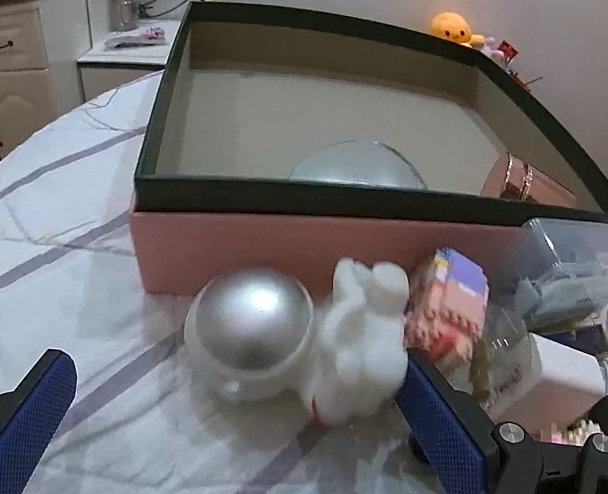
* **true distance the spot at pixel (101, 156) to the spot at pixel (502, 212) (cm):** 20.6
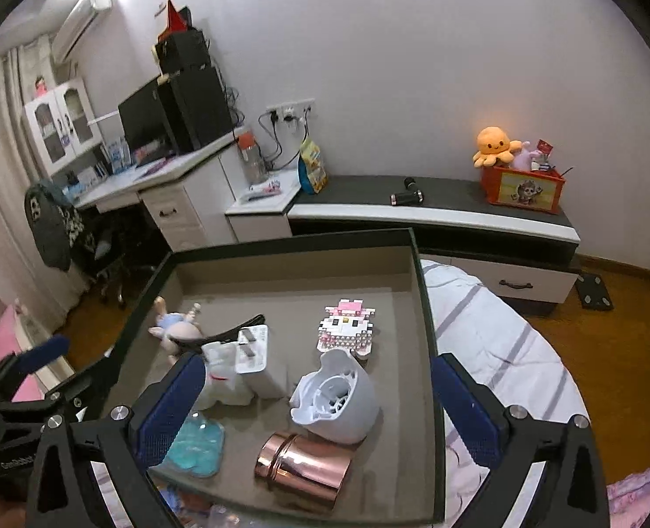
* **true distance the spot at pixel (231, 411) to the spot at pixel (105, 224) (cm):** 178.5
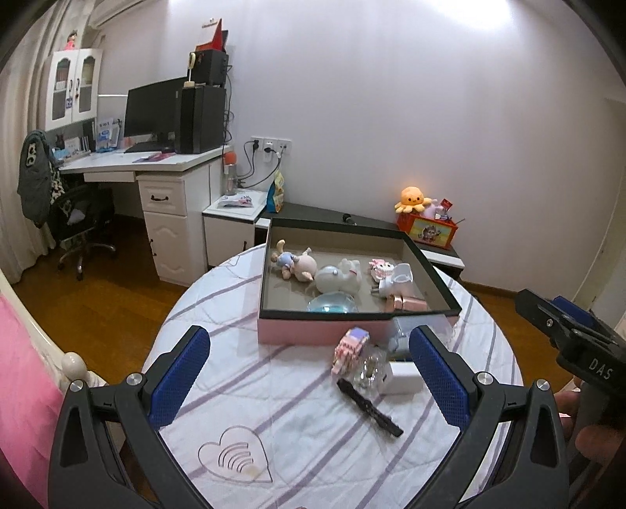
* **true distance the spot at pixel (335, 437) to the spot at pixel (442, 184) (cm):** 151.1
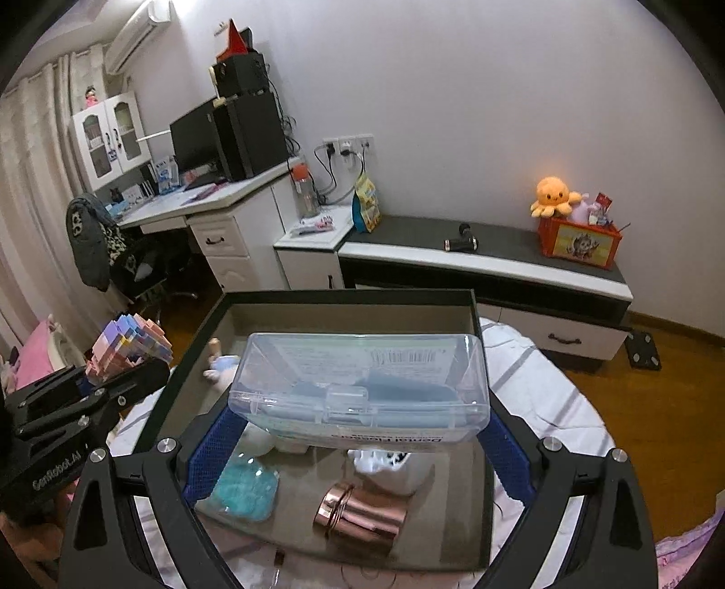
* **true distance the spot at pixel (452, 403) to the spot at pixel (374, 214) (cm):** 118.3
